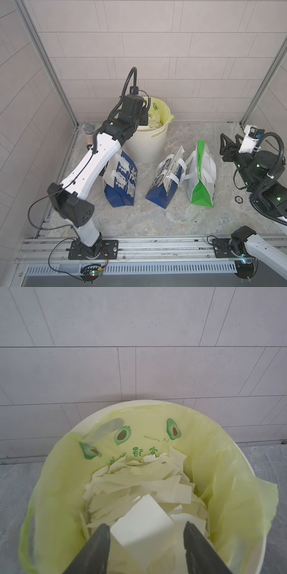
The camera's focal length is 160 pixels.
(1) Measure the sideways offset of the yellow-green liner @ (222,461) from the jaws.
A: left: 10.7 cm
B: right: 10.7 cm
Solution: B
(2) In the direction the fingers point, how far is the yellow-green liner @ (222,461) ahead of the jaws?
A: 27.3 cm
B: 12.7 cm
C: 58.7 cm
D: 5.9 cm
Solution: B
